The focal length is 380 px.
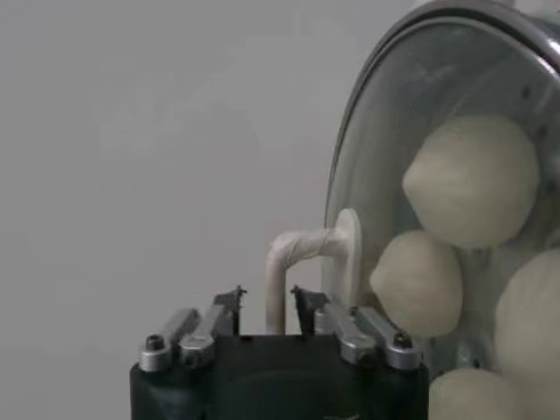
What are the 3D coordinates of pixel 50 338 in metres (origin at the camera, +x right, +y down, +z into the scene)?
(-0.317, 0.177, 0.490)

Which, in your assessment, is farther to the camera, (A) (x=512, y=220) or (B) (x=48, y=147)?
(B) (x=48, y=147)

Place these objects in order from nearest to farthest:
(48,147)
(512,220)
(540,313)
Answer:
(540,313) < (512,220) < (48,147)

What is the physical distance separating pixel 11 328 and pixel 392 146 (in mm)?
534

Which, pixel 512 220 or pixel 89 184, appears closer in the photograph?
pixel 512 220

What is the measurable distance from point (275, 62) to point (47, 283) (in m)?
0.425

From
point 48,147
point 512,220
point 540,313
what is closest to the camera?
point 540,313

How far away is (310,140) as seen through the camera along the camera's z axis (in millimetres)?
504

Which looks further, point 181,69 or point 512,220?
point 181,69

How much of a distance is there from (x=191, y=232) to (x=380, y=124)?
0.317 meters

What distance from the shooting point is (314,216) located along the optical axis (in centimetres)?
51.6

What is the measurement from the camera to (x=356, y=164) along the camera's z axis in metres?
0.284

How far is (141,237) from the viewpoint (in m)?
0.491

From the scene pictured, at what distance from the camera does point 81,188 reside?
47.6 cm

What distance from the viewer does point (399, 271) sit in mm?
261

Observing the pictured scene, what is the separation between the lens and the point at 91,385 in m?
0.504

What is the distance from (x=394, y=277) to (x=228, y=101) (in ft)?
1.068

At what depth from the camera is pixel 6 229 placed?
0.468 meters

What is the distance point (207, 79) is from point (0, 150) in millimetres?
286

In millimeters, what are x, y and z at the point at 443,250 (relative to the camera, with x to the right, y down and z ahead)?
(108, 27, 258)

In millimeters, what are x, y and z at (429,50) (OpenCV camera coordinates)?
(76, -81, 198)

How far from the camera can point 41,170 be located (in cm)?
46.7

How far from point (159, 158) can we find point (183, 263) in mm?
144
